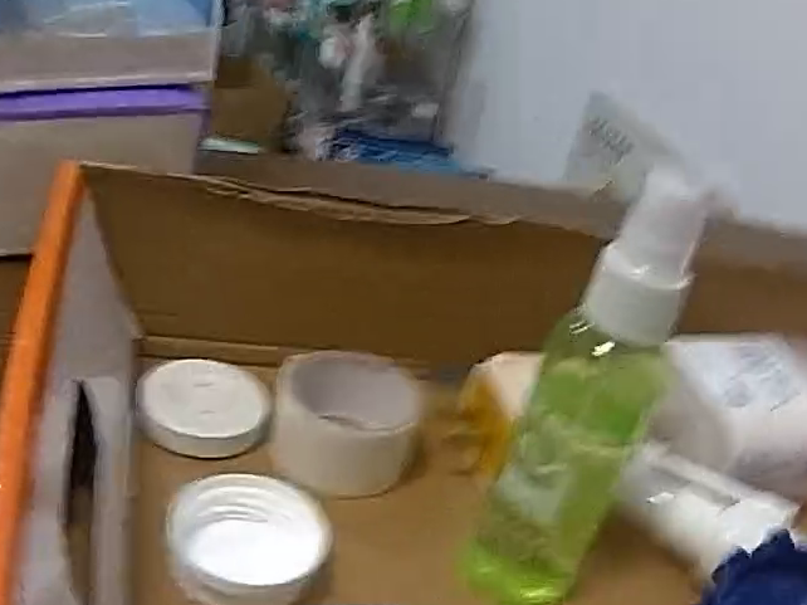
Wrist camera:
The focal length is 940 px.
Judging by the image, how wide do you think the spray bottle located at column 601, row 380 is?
30 mm
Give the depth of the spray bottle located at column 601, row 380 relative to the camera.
216 mm
